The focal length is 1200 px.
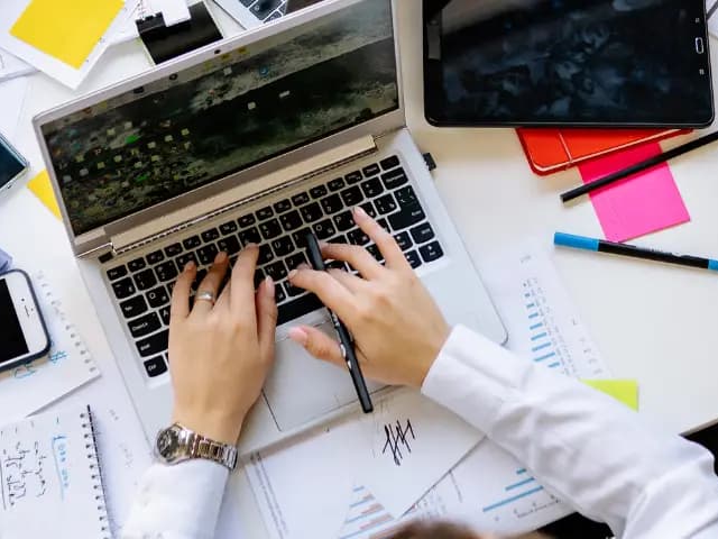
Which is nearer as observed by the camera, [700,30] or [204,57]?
[204,57]

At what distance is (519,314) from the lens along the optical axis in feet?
3.68

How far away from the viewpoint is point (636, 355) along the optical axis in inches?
43.4

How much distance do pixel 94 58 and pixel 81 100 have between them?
0.31 meters

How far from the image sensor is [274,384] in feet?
3.61

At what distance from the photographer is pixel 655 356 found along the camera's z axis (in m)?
1.10

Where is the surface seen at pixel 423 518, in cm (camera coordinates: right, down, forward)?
(5, 21, 100)

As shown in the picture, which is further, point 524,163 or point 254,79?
point 524,163

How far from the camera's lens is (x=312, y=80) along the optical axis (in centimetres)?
102

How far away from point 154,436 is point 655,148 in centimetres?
55

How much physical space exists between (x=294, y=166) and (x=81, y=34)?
0.27m

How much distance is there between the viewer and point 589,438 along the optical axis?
103 cm

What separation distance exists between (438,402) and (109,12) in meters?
0.52

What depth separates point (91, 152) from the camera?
0.99 meters

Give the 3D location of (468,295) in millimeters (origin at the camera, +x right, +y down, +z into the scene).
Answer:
(102, 25, 1111)

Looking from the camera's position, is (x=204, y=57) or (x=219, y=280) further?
(x=219, y=280)

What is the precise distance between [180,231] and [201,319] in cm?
9

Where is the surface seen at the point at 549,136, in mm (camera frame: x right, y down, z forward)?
(187, -130, 1165)

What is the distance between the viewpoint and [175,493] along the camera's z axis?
1037 mm

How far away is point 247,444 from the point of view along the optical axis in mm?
1090

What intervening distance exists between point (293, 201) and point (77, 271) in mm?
218
